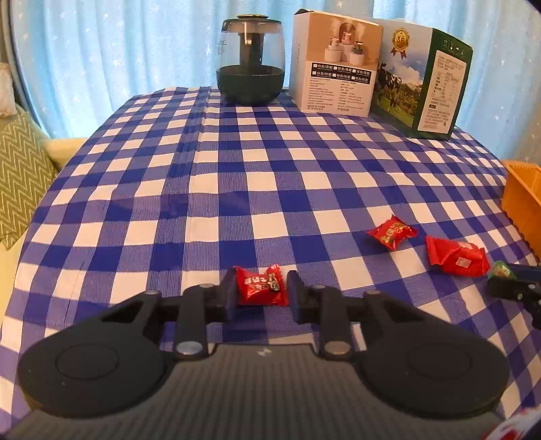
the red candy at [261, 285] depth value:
13.6 cm.
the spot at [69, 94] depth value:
70.7 cm.
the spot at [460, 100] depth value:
32.7 cm.
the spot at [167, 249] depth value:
18.6 cm.
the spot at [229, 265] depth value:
18.0 cm.
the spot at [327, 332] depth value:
6.7 cm.
